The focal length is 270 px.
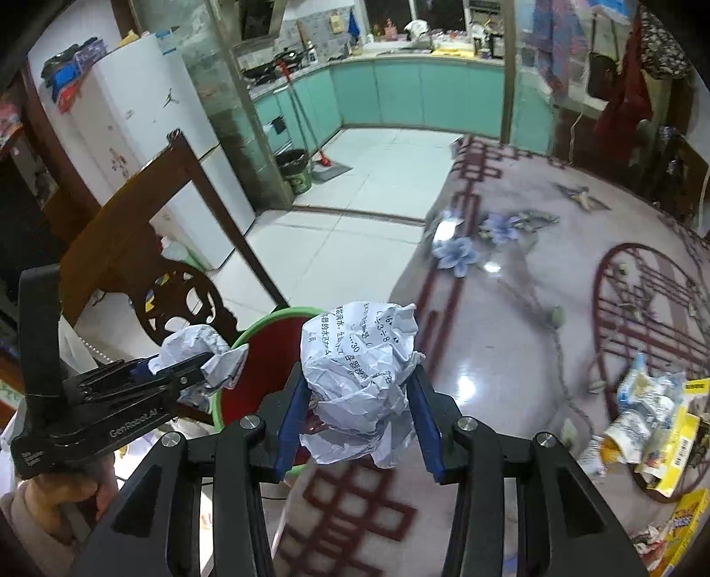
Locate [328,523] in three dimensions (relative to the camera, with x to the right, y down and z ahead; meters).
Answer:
(-0.025, 0.200, 0.185)

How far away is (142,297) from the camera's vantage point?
36.2 centimetres

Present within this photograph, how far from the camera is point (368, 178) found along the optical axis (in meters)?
1.771

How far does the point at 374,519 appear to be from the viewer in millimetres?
181

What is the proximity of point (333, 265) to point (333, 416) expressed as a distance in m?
1.287

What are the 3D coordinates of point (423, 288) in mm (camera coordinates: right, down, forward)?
(77, -13, 305)

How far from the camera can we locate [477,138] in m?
0.491

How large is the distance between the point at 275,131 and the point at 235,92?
1.957ft

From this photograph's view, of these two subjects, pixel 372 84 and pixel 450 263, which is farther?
pixel 372 84

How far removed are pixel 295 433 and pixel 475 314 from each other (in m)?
0.248

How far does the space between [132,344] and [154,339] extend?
1.449m

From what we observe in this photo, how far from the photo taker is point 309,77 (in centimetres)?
171.8

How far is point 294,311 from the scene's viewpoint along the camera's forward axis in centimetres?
40.5

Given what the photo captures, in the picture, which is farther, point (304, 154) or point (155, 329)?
point (304, 154)

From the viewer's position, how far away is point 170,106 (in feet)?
2.766

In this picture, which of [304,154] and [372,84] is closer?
[304,154]

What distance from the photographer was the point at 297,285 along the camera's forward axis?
1.333 metres

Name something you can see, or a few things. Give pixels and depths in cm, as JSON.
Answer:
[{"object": "bin", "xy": [262, 323], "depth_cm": 41.1}, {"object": "patterned table", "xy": [510, 310], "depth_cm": 27.0}]
